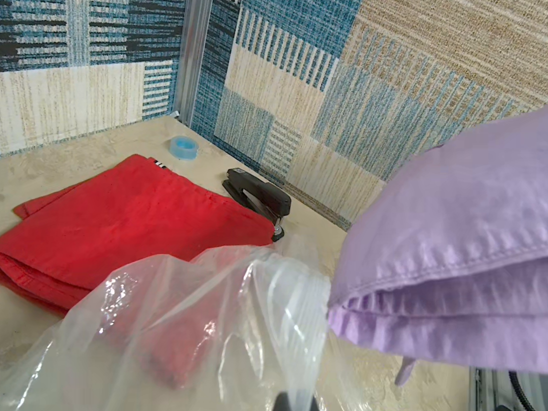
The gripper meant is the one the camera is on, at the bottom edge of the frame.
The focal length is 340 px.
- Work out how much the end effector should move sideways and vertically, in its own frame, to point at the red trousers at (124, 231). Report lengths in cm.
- Left: 22.3 centimeters / down: 12.4 centimeters.
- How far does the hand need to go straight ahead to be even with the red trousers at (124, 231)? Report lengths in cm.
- 31.8 centimeters.
